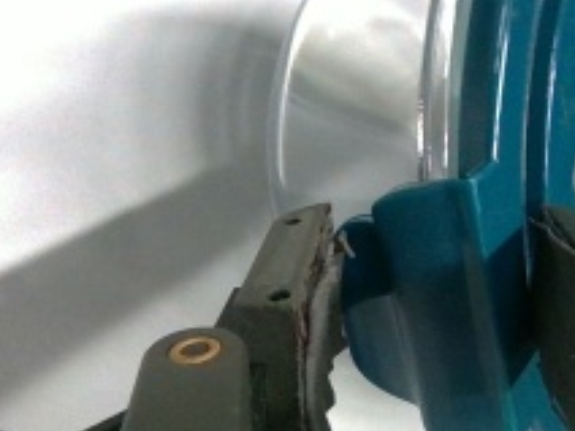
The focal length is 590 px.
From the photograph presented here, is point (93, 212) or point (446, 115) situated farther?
point (93, 212)

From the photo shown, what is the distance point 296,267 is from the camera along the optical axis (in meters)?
0.085

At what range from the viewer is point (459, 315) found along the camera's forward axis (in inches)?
3.58

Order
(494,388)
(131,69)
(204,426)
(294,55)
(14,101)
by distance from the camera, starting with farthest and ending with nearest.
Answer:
(294,55), (131,69), (14,101), (494,388), (204,426)

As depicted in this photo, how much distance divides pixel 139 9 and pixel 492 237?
0.436 ft

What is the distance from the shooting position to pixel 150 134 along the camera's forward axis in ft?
0.546

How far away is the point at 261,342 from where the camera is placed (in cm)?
7.6

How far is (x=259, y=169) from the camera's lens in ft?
0.598

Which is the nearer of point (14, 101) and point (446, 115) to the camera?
point (446, 115)

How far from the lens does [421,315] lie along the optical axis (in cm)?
9.5

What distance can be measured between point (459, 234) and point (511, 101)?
24 mm

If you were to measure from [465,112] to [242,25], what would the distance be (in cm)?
12.5

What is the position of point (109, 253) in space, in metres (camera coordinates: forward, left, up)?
(0.148, 0.041, -0.009)

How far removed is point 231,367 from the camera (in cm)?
6.8

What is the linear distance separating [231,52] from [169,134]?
4.1cm

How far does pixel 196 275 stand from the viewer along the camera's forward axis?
15.8 centimetres

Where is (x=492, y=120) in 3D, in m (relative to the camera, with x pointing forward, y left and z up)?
(0.090, -0.033, 0.015)

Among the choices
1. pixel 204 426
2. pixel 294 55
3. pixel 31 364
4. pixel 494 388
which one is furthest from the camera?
pixel 294 55

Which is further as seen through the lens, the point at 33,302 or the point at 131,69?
the point at 131,69

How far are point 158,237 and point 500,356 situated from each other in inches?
3.72

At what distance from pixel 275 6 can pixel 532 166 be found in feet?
0.451

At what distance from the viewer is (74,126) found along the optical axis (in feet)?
0.511

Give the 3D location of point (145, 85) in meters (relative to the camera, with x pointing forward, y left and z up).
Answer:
(0.171, 0.038, 0.036)
